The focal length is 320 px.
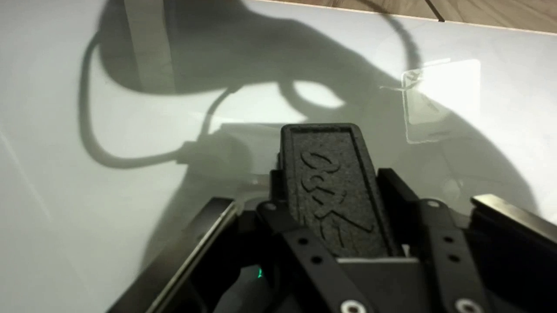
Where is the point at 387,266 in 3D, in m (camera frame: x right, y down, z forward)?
(0.032, 0.032, 0.094)

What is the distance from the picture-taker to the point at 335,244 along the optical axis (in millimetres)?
135

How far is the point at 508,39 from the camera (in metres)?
0.518

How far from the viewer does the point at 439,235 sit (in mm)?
99

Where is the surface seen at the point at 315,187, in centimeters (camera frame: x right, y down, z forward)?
(1.8, 1.5, 15.6)

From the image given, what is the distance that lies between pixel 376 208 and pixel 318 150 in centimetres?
4.5

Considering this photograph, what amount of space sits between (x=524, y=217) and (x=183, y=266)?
0.119m

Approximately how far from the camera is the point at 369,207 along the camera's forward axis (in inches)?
5.90

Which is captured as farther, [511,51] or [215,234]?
[511,51]

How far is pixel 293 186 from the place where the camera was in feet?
0.510

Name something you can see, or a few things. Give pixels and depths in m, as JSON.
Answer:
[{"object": "dark grey rectangular block", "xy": [324, 164], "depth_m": 0.168}]

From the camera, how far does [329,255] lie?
3.51 inches

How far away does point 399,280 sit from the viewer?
0.088 m

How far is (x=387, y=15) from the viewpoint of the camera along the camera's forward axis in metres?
0.569

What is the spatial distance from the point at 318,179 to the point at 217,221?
0.217 feet

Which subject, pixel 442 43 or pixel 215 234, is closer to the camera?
pixel 215 234

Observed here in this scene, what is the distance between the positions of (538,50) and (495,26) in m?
0.084

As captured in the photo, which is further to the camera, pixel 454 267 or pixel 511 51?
pixel 511 51
